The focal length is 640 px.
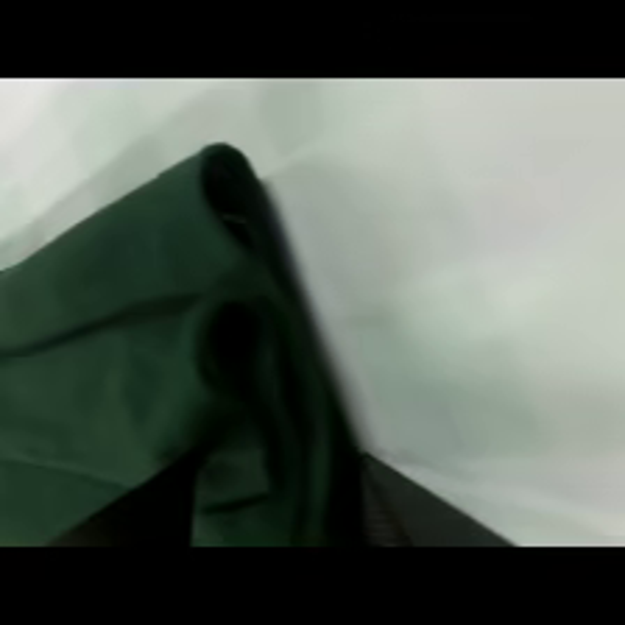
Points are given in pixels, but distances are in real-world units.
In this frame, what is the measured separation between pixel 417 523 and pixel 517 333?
0.05 meters

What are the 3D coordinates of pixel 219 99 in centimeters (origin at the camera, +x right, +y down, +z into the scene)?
(-1.4, -6.8, 17.6)

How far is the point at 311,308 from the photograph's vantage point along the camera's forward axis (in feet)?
0.58

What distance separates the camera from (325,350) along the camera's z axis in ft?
0.58

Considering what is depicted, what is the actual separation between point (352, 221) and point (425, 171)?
0.075 feet

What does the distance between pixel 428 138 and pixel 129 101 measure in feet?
0.34

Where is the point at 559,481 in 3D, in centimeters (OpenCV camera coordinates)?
(6.3, 3.0, 14.1)

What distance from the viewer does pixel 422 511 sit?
0.487ft

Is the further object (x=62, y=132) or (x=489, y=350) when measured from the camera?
(x=62, y=132)

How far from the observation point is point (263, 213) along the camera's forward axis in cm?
17.2

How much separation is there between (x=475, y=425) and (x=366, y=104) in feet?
0.26

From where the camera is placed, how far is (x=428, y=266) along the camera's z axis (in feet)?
0.49

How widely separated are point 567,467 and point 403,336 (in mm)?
47

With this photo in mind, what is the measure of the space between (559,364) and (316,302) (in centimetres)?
6.4

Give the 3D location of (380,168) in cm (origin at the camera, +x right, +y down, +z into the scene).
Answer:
(2.6, -4.2, 15.0)

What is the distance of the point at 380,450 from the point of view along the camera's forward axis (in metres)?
0.17

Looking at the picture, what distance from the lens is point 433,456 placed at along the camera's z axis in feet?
0.53

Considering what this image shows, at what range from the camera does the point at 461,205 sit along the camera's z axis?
13.9 cm

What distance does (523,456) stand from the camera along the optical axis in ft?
0.48

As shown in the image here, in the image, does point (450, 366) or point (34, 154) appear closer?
point (450, 366)
